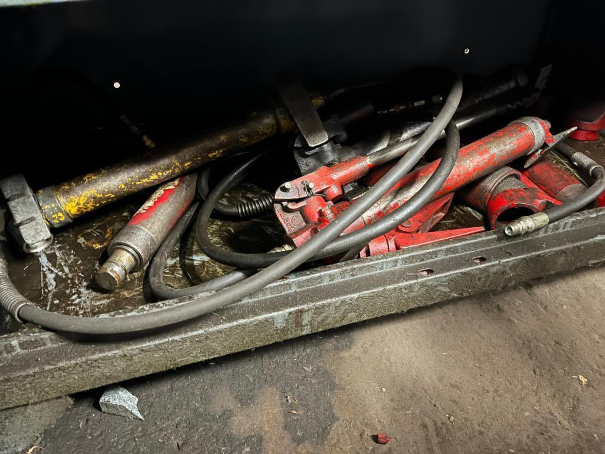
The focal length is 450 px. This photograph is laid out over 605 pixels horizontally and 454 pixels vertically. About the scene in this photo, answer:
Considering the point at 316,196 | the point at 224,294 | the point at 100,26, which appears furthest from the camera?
the point at 100,26

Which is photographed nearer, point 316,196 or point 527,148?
point 316,196

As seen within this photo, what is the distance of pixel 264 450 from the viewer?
964mm

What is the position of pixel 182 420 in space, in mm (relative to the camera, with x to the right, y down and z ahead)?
(-269, 436, 1009)

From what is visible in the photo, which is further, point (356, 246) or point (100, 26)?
point (100, 26)

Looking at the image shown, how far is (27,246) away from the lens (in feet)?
3.26

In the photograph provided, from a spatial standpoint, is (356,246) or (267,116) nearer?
(356,246)

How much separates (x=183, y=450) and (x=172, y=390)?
147 millimetres

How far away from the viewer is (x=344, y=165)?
1.02 m

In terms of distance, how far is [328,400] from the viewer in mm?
1045

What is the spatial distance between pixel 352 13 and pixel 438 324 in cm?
91

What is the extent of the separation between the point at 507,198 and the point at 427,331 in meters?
0.40

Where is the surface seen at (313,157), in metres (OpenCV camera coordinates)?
(0.03, -0.17, 1.08)

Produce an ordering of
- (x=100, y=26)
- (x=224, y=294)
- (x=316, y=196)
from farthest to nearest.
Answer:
(x=100, y=26) → (x=316, y=196) → (x=224, y=294)

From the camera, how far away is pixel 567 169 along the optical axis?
1258 millimetres

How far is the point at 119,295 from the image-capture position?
955mm

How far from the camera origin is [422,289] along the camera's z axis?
0.97 meters

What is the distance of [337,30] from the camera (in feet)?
4.26

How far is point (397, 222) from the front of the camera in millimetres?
869

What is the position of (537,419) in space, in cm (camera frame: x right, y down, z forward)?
(53, 43, 100)

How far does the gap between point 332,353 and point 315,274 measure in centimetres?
33

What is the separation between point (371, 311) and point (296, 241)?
0.76ft

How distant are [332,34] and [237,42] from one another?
0.91ft
